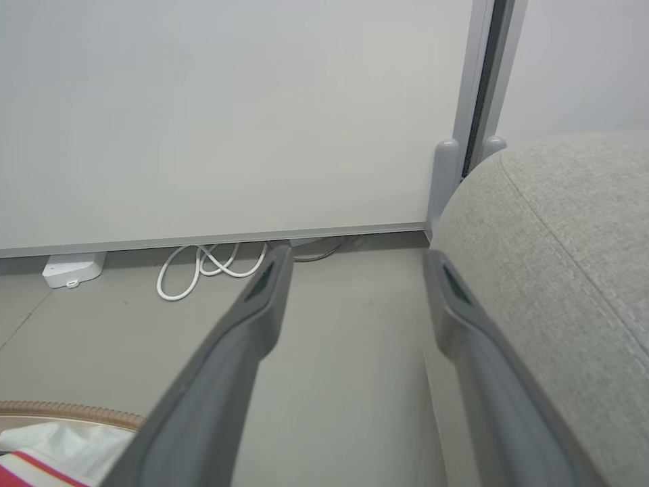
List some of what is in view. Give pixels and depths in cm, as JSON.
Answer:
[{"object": "grey seat", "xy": [607, 236], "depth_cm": 15.3}]

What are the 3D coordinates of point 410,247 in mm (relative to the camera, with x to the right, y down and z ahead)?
(182, 9, 683)

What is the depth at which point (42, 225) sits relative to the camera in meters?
0.614

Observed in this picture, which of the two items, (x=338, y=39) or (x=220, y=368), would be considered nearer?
(x=220, y=368)

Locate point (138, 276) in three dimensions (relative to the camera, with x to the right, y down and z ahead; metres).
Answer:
(-0.360, 0.065, 0.679)

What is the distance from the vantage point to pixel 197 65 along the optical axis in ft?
1.487

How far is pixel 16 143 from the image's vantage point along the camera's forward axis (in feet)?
1.710

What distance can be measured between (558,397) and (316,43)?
46.2cm

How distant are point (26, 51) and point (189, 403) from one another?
0.593m

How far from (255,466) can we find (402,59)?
1.812ft

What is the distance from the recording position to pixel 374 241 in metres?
0.712

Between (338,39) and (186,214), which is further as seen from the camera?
(186,214)

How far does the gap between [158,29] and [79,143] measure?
21.8 centimetres

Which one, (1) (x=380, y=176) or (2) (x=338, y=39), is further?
(1) (x=380, y=176)

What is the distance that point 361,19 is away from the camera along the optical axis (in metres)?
0.416

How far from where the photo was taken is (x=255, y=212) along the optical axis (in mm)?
601

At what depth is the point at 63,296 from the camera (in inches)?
25.68

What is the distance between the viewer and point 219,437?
6.4 centimetres
